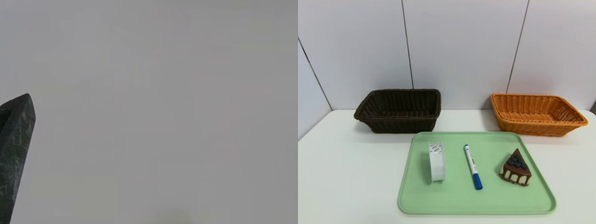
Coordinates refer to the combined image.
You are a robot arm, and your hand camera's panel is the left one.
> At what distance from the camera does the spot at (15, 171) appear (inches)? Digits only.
4.3
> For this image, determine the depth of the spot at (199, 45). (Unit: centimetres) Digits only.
32.4
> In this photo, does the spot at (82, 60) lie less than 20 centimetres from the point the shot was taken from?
no
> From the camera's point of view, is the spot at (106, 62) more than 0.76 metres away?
no
